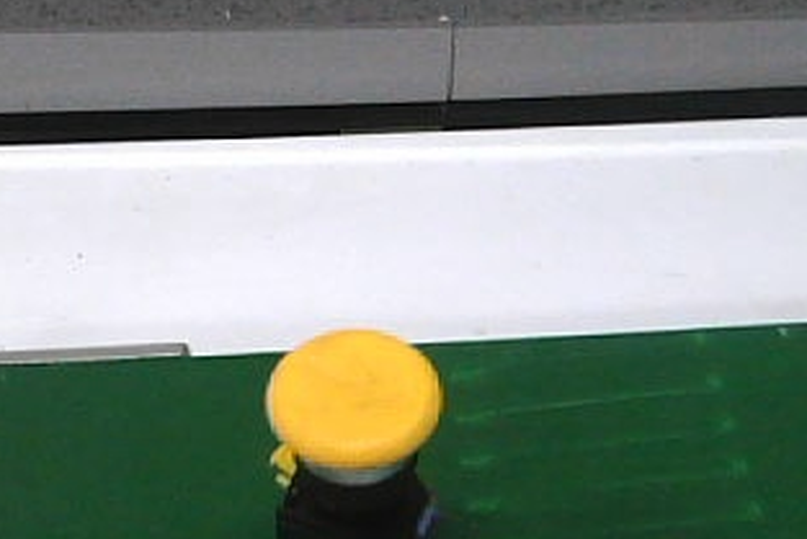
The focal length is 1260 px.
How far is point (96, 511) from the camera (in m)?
0.341
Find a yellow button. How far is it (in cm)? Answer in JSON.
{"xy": [354, 395], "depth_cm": 27.5}
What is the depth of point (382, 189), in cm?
52.2
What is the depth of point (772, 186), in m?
0.527
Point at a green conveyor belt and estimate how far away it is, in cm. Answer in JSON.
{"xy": [681, 511], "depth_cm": 34.4}
